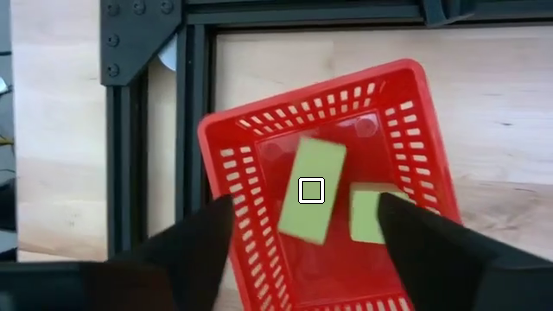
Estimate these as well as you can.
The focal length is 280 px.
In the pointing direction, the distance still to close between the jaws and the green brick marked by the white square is 5.5 centimetres.
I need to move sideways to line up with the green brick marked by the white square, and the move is 0.9 centimetres to the right.
